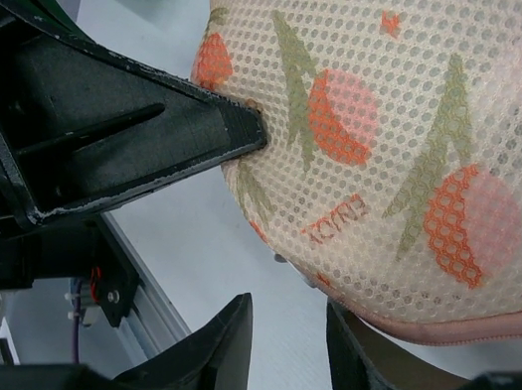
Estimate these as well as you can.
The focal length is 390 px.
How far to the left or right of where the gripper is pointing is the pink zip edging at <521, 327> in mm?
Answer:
right 62 mm
